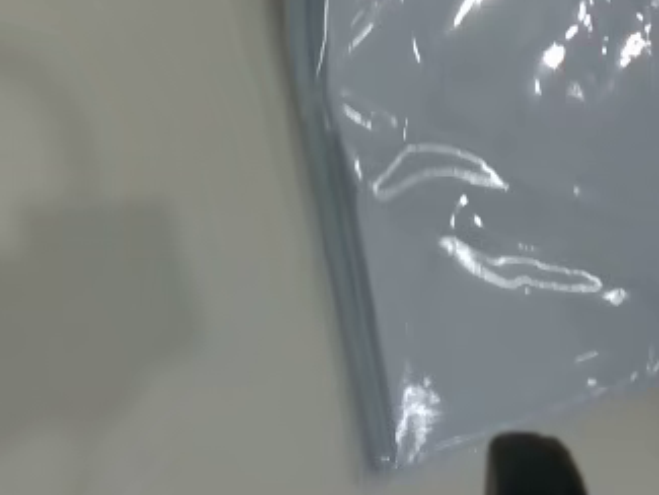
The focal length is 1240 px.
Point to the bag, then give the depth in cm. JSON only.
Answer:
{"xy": [629, 84], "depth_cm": 39.4}

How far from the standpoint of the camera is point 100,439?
1.109ft

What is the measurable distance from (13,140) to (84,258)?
0.04m

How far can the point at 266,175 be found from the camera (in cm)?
35.1

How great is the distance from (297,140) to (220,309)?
0.05 m

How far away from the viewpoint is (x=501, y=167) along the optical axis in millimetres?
379

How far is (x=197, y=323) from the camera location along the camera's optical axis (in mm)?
346

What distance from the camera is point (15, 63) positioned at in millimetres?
321

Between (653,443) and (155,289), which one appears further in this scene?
(653,443)

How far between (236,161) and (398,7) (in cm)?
6.7

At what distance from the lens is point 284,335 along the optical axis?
35.7cm

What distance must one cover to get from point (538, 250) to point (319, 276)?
0.07 meters

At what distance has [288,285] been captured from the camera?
357mm

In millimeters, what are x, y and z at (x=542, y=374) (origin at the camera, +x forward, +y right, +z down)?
(393, 67, 40)

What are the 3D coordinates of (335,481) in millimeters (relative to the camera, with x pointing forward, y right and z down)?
(368, 2, 69)

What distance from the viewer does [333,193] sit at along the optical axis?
0.36m
